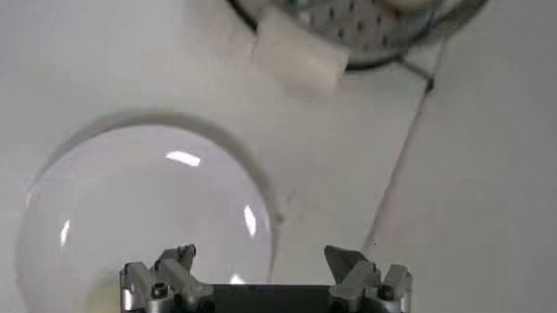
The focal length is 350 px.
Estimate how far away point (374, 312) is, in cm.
15.3
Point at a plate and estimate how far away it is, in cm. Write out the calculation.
Location: (149, 190)
Endpoints: (23, 297), (245, 172)
Size in the image = sqrt((245 - 23)^2 + (297 - 172)^2) = 255 px
Physical size: about 30.7 cm
Distance from the camera = focal length * physical size / size in the image = 350 * 30.7 / 255 = 42.1 cm
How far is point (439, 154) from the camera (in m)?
0.557
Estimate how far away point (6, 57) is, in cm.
40.6
